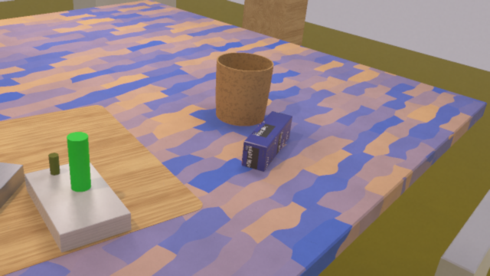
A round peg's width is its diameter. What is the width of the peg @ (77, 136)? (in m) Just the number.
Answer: 0.020
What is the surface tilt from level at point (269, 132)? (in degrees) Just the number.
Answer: 0
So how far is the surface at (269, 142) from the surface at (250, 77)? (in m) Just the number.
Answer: 0.119
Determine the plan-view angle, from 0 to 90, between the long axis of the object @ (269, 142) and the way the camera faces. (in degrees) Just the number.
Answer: 19
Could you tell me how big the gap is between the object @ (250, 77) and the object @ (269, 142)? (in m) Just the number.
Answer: 0.027
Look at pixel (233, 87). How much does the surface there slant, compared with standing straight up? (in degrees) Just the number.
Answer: 2
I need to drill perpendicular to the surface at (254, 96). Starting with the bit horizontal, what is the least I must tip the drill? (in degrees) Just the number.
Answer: 3
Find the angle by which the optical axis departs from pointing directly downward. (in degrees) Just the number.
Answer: 63
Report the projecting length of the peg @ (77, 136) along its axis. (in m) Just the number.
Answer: 0.059
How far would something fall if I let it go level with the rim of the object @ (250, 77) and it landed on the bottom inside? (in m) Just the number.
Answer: 0.083
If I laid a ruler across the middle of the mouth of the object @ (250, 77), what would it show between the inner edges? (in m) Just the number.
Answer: 0.080
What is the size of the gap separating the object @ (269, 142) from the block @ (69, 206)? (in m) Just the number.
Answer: 0.172
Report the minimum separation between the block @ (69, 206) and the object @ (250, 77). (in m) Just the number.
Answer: 0.226
